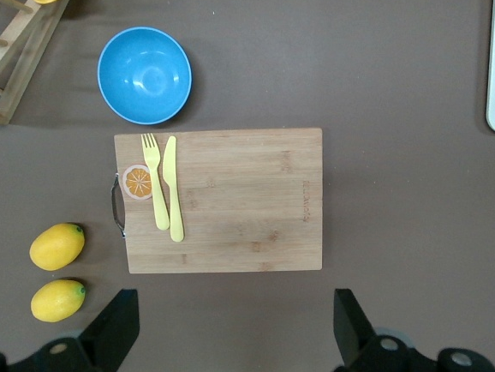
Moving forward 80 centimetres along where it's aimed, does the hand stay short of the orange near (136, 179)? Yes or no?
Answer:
No
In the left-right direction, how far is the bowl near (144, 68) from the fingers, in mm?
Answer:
162 millimetres left
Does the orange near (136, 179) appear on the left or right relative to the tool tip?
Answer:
Left
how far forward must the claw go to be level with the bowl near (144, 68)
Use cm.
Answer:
35.4 centimetres
